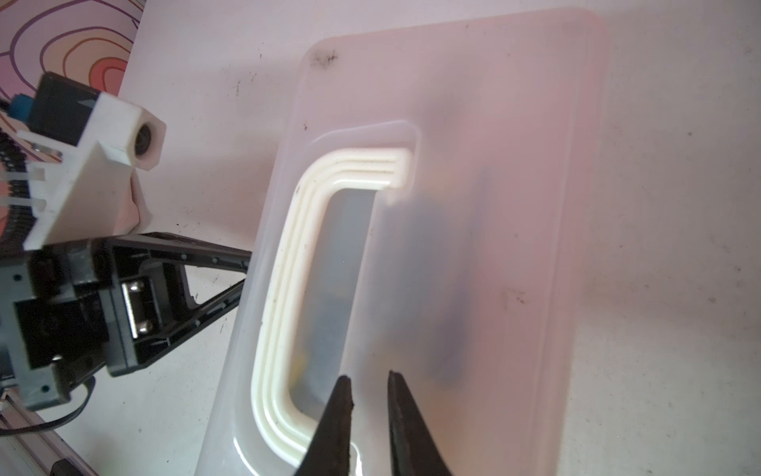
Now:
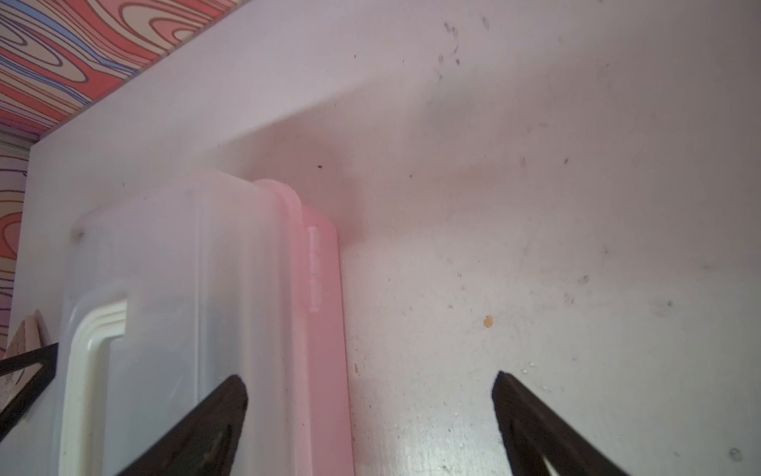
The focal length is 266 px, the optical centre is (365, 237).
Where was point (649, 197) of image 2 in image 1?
out of view
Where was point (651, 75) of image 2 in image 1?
out of view
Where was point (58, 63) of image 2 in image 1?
out of view
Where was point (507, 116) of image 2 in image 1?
out of view
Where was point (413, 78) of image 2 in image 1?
[730, 11]
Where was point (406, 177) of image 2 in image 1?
[680, 134]
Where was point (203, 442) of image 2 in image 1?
on the gripper
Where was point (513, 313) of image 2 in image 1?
out of view
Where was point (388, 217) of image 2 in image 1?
[637, 175]
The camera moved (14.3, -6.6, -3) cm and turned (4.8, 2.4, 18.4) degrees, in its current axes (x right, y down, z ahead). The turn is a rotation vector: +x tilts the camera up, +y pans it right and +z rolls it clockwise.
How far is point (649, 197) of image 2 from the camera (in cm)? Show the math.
Match in image 1: out of view, so can't triangulate
Depth by eye ~ 16.4 cm
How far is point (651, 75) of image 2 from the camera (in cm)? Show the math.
Match in image 1: out of view, so can't triangulate
Depth by eye ~ 17.2 cm
